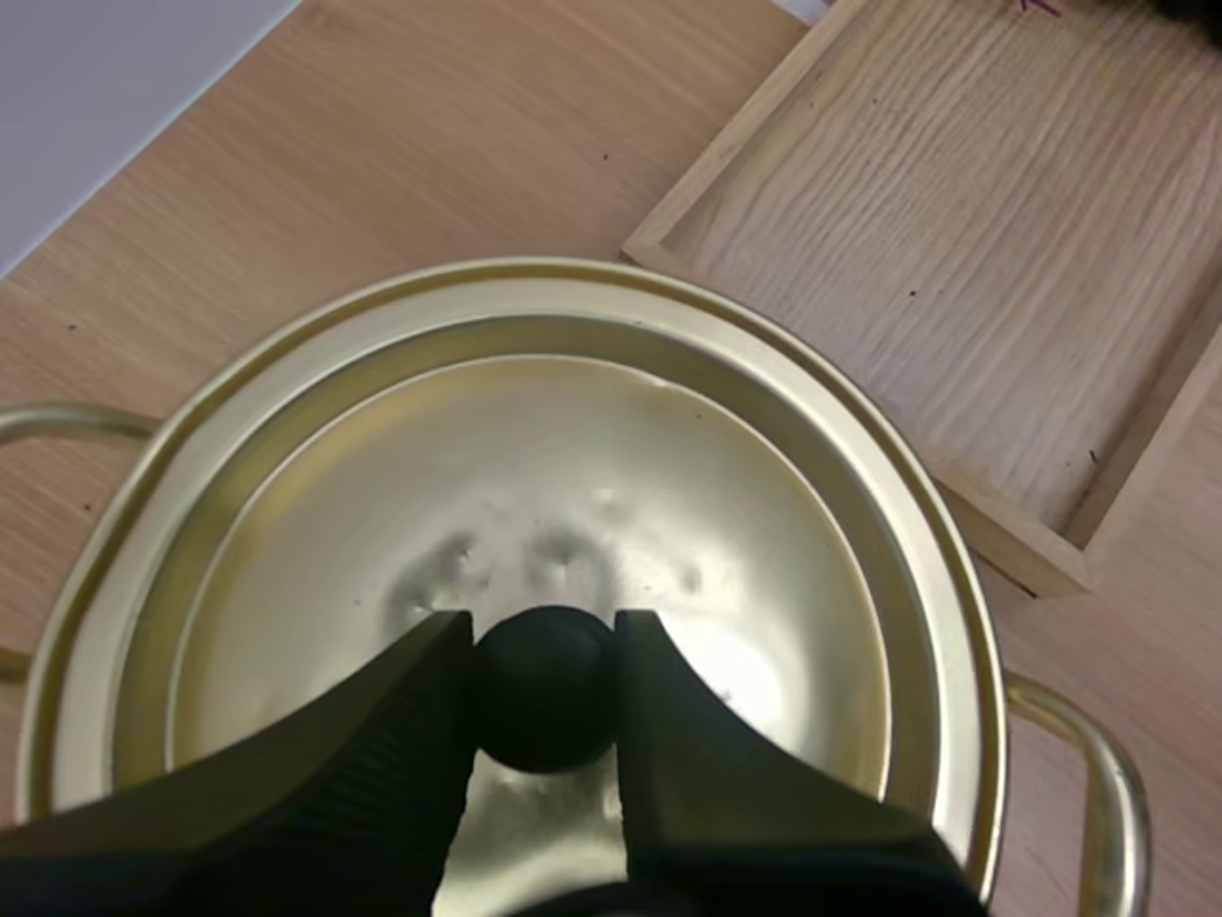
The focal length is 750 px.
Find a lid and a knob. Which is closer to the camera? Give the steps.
Lid: at (573, 478), depth ≈ 14.6 cm
Knob: at (545, 703), depth ≈ 11.7 cm
Depths: 11.7 < 14.6
Closer: knob
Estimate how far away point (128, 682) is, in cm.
13.2
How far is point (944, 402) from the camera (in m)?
0.22
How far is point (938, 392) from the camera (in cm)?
22.4
